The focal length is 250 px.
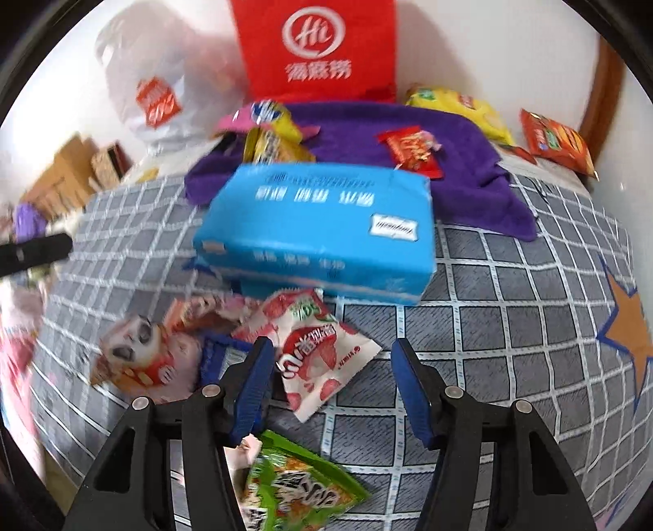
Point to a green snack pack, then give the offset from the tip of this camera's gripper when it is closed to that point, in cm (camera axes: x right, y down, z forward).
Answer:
(302, 490), offset (-1.6, 7.2, -3.5)

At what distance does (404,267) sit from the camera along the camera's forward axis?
5.10 inches

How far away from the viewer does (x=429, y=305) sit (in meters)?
0.173

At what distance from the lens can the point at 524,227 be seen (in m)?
0.190

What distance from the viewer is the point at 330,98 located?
30.8cm

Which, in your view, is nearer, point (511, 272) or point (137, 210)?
point (511, 272)

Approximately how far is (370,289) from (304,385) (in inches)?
2.83

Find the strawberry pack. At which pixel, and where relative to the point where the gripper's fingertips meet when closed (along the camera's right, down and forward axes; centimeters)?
(318, 351), offset (-0.9, 0.7, 1.5)

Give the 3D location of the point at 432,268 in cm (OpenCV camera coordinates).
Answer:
(5.4, -0.5, 12.8)

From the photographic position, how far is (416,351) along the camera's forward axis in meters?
0.156

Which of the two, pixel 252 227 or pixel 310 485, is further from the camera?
pixel 252 227

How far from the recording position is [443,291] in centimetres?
17.8

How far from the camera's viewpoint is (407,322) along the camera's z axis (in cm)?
16.6

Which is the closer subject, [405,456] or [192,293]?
[405,456]

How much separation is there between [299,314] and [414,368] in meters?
0.083

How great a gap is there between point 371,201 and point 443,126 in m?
0.259

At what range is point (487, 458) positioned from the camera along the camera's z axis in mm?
106

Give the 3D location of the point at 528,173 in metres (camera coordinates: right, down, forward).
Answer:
(0.280, -0.148, 0.253)

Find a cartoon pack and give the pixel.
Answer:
[139,355]

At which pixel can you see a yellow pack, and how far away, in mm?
(461, 110), 287 mm
